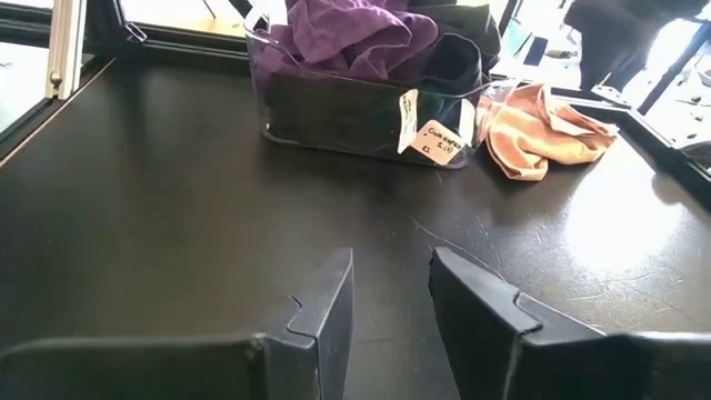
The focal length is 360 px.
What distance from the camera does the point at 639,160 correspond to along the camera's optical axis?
0.471 m

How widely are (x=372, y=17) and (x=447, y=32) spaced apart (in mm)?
71

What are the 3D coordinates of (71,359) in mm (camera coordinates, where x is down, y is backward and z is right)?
(15, -34, -28)

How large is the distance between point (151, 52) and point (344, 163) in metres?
0.292

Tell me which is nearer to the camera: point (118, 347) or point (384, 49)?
point (118, 347)

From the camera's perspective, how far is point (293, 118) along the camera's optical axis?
0.337m

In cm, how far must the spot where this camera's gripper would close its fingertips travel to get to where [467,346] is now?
3.6

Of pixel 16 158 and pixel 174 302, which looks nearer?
pixel 174 302

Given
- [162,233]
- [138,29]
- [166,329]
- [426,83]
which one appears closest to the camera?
[166,329]

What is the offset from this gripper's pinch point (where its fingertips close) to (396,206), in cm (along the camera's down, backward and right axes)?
(-1.4, -21.4, 2.0)

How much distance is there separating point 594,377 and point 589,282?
0.305 metres

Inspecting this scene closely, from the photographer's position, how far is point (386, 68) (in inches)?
12.11

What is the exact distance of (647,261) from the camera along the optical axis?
32.6 centimetres

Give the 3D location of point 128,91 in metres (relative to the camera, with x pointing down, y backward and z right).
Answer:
(-0.118, -0.385, -0.253)

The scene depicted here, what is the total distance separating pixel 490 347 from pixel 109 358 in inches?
2.35

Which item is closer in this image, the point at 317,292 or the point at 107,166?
the point at 317,292

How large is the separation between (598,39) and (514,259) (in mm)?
181

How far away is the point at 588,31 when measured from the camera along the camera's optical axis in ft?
0.869

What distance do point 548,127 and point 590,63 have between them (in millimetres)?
108

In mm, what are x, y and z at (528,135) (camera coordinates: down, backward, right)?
(-75, -411, 191)

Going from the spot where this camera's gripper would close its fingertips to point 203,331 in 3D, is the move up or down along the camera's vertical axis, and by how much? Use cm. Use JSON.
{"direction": "down", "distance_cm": 6.0}

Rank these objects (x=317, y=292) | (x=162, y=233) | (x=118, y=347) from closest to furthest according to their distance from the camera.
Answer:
(x=118, y=347)
(x=317, y=292)
(x=162, y=233)

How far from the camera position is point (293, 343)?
5.2cm

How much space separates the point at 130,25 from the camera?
16.61 inches

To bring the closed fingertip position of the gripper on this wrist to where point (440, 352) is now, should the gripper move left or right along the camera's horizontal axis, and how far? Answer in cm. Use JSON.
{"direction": "right", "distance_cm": 4.0}

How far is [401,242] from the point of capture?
29.3cm

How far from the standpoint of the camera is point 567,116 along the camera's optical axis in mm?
441
